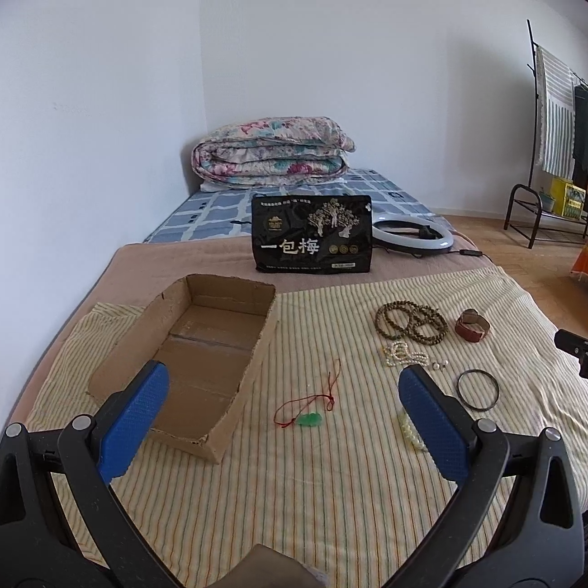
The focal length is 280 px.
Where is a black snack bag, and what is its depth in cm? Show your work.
Position in the image: (298, 233)
Endpoints: (252, 234), (371, 234)
Apparent size = 371 − 252 = 119 px
Real size ≈ 23.1 cm
Distance from the camera = focal length × real size / apparent size = 280 × 23.1 / 119 = 54.4 cm
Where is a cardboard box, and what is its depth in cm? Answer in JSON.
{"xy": [211, 327], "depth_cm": 41.5}
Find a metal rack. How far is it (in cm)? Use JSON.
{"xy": [512, 201], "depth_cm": 142.2}
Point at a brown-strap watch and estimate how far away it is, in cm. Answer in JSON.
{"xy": [472, 325], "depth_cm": 38.7}
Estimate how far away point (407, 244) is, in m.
0.576
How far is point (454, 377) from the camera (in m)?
0.310
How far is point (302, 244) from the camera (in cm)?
53.6
